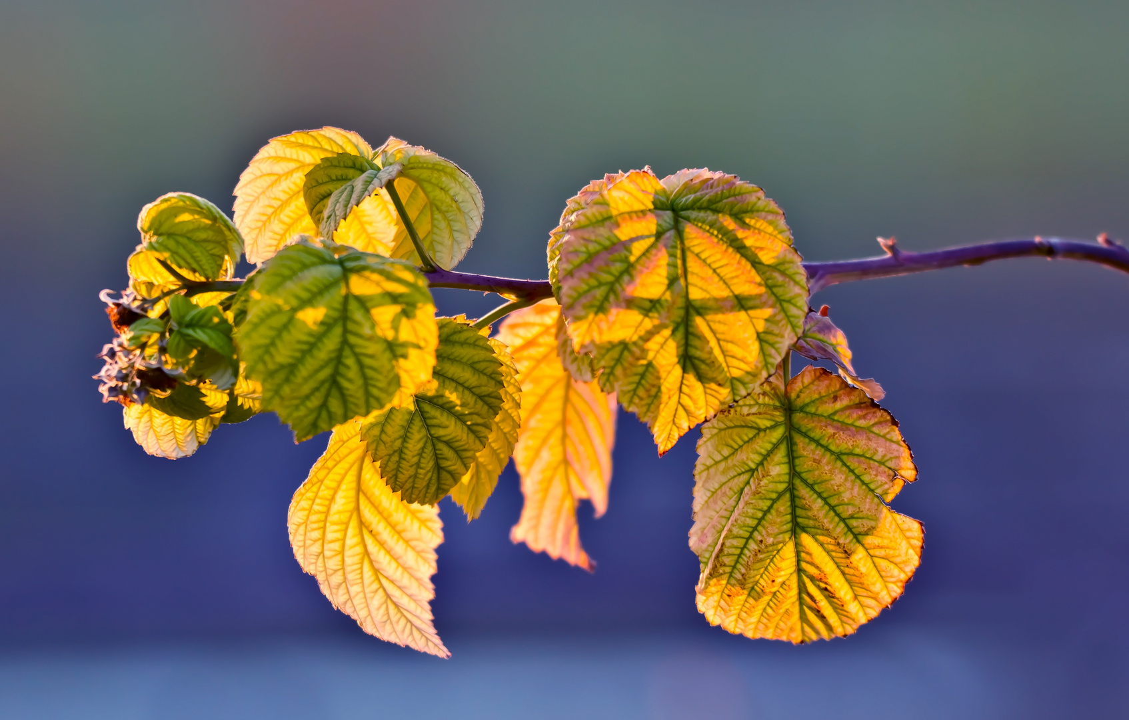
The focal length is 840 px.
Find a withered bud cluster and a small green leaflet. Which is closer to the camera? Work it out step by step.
Withered bud cluster: at (126, 359), depth: about 16.1 cm
Small green leaflet: at (800, 510), depth: about 19.7 cm
Depths: 16.1 < 19.7
Closer: withered bud cluster
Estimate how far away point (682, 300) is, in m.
0.17
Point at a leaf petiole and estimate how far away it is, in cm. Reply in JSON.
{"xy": [410, 228], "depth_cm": 19.6}
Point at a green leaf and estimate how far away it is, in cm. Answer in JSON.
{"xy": [678, 290], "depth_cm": 16.9}
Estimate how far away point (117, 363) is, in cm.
16.1
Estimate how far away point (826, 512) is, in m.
0.20
